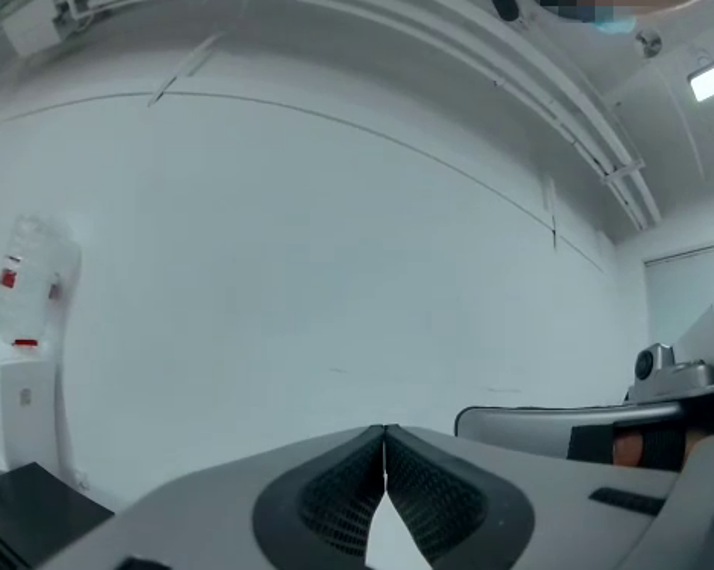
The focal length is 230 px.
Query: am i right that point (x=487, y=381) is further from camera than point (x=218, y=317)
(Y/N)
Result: Y
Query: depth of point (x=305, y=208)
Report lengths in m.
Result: ~0.847 m
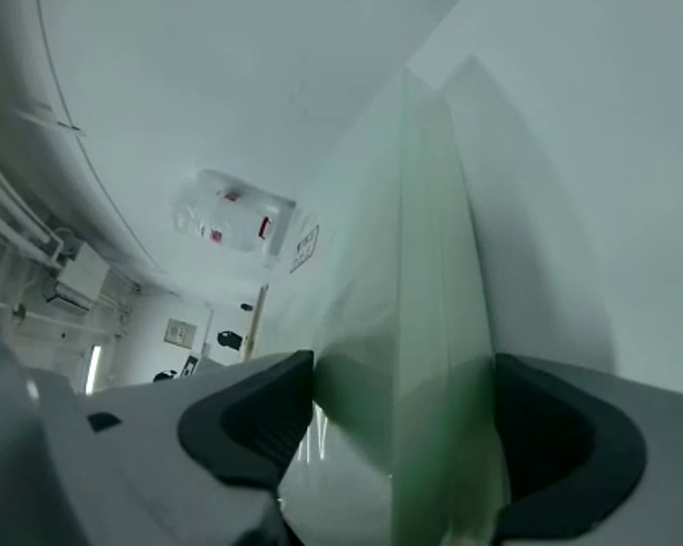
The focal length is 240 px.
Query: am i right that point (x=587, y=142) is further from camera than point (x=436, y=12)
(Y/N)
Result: N
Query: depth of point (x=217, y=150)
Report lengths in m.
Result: ~0.929 m
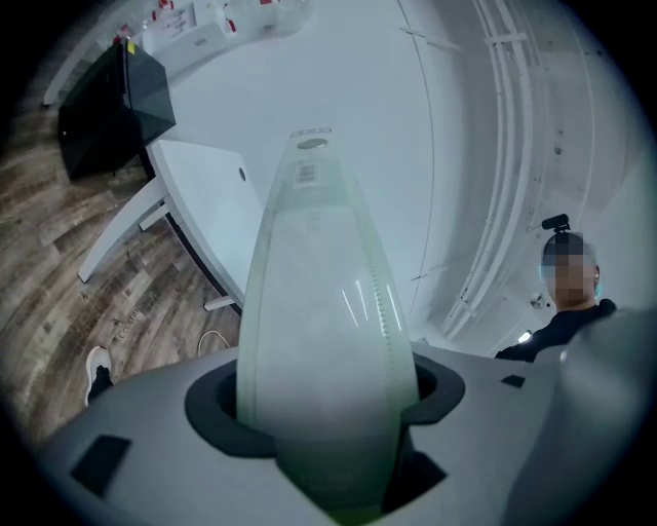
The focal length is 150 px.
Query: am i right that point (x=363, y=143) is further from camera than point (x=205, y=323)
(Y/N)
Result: N
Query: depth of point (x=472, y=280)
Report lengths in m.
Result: ~1.433 m
